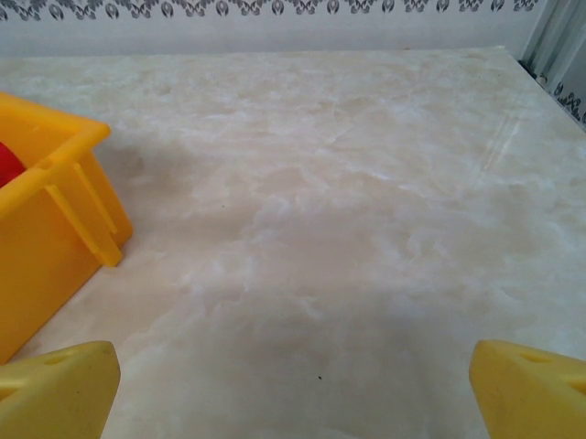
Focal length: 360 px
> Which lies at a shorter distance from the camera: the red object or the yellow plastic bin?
The yellow plastic bin.
